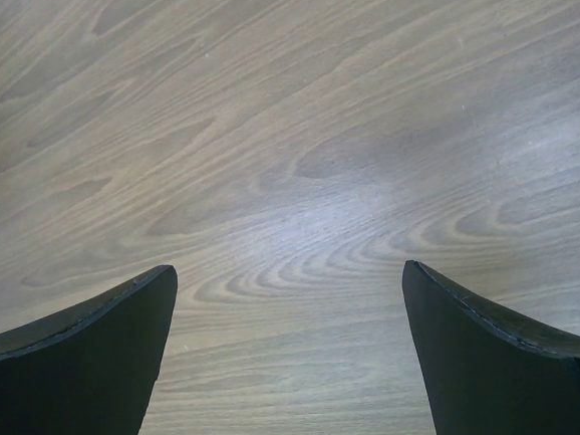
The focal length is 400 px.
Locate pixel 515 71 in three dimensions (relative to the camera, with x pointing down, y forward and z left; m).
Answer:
(-0.082, 0.219, -0.127)

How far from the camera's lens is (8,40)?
0.48m

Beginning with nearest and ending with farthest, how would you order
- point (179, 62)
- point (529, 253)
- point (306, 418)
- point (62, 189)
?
1. point (529, 253)
2. point (306, 418)
3. point (179, 62)
4. point (62, 189)

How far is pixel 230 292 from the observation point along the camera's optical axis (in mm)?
313

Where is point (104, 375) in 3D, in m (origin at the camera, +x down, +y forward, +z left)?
(0.038, 0.097, 0.045)

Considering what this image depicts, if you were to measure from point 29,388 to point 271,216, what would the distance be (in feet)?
0.75

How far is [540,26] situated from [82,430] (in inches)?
10.60

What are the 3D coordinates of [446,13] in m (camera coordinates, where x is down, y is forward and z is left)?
(-0.124, 0.237, -0.095)

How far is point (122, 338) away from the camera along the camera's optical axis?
10.6 centimetres

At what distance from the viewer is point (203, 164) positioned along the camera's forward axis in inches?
12.93

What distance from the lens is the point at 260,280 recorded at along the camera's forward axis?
0.983 feet

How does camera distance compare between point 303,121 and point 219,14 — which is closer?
point 303,121

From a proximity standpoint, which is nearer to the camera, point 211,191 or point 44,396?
point 44,396

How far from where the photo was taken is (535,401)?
63 mm

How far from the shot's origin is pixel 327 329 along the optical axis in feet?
0.89

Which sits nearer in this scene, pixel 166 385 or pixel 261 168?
pixel 261 168

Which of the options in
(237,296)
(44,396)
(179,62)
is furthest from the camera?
(179,62)

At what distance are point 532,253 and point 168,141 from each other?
289 millimetres

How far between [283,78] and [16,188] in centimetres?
36.4

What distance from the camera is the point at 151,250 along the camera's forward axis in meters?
0.36

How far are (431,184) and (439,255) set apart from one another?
0.04 metres

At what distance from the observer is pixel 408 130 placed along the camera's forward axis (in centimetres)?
24.7

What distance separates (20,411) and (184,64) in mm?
320
